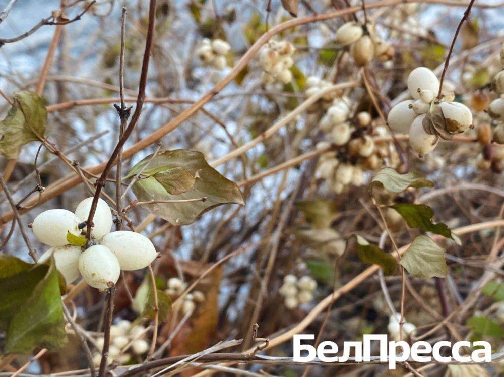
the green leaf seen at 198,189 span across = 0.8 inches
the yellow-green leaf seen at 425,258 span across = 0.5 inches
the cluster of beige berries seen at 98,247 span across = 1.1 inches
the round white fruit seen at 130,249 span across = 0.4 inches
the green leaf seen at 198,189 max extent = 1.2 inches
